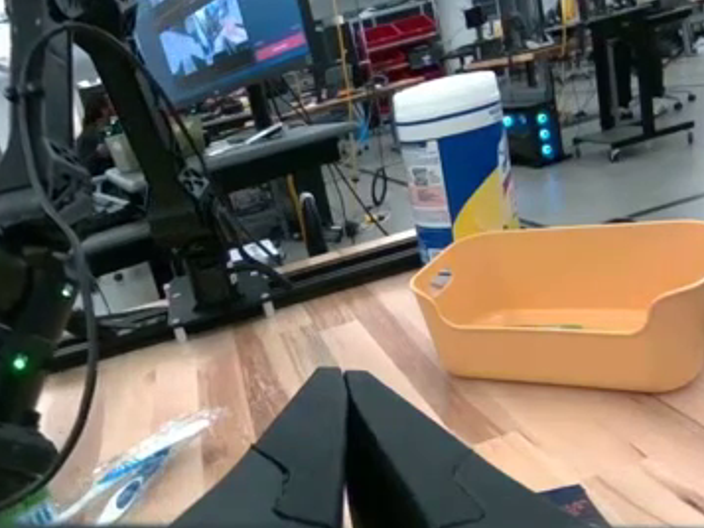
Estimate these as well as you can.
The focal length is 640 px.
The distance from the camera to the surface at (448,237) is 68.0 centimeters.
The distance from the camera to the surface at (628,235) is 54.3 centimeters.
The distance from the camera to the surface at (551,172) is 483.7 centimeters.
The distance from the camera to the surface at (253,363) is 63.3 centimeters.
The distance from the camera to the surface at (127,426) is 55.4 centimeters.
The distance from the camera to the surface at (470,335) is 48.9 centimeters.
